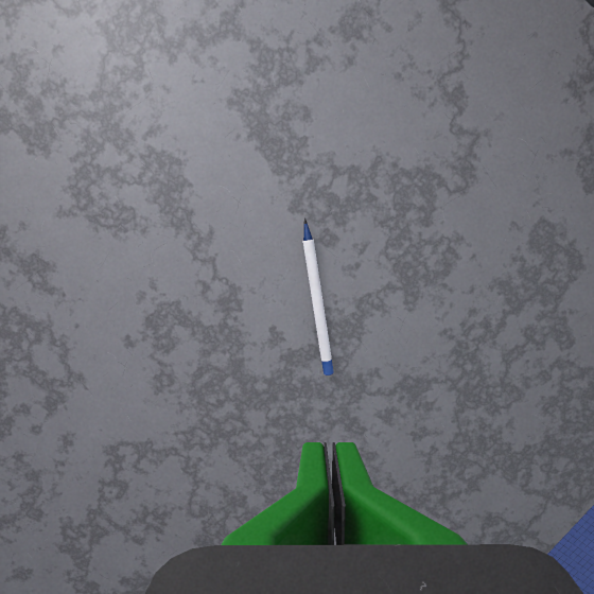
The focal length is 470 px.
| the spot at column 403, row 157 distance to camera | 0.39 m |
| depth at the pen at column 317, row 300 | 0.40 m |
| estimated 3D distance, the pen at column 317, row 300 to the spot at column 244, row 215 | 0.09 m |
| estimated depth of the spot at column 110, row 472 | 0.44 m |
